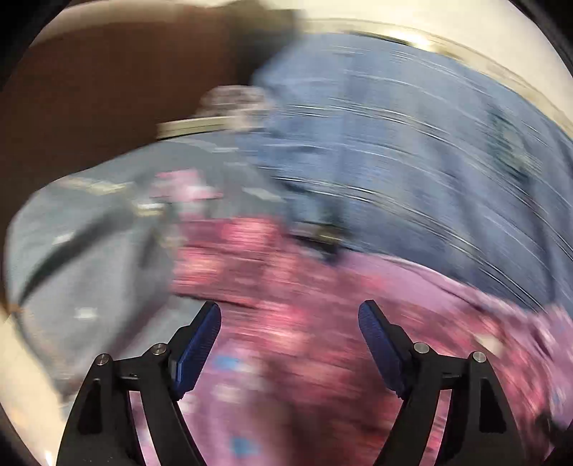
Where in the image can you see a dark pink floral garment? Format: JSON
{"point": [304, 323]}
How far is pixel column 287, row 351 from where the picture was taken? (Unit: inches) Format: JSON
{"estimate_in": 6.9}
